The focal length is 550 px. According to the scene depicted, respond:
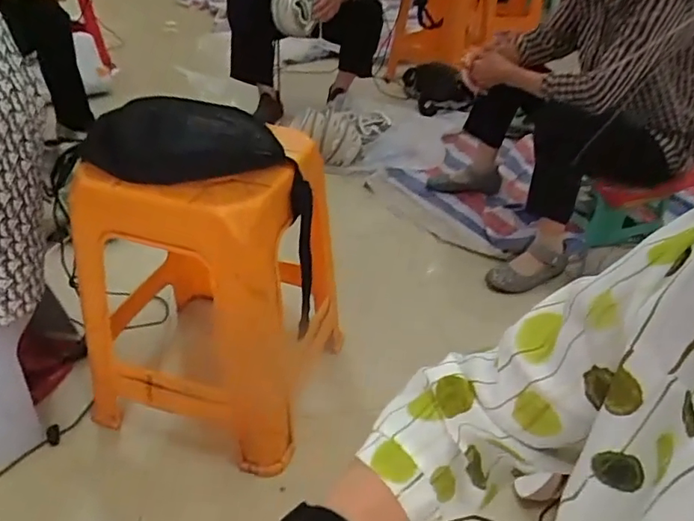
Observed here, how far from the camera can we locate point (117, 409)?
95.9 cm

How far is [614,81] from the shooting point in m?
1.195

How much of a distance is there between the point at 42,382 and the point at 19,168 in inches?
18.71

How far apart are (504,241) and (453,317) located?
278mm

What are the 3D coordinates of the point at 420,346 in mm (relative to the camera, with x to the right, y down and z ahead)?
(182, 214, 1371)

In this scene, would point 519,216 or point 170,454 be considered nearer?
point 170,454

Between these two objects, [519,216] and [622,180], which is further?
[519,216]

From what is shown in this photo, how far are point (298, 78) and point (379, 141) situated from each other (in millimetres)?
1105

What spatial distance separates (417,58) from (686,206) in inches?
59.78

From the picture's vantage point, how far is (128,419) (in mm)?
959

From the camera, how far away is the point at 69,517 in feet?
2.981

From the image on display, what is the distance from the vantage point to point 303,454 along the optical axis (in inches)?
37.82

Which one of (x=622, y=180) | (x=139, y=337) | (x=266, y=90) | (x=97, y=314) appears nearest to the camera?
(x=97, y=314)

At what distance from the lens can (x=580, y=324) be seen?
30.5cm

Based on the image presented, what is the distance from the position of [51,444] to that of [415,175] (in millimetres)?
1257

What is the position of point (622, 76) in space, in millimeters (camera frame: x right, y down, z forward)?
(593, -395, 1191)

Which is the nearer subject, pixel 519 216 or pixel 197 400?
pixel 197 400

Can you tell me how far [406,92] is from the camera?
245.6 centimetres

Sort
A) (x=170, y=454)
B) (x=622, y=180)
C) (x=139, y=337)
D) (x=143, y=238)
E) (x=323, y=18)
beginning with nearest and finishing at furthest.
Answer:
(x=143, y=238), (x=170, y=454), (x=139, y=337), (x=622, y=180), (x=323, y=18)

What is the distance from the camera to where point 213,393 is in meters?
0.873

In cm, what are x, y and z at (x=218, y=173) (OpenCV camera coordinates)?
(-18.5, -12.6, 79.9)

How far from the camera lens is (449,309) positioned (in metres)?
1.408

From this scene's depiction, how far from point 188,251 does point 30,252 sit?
27.8cm
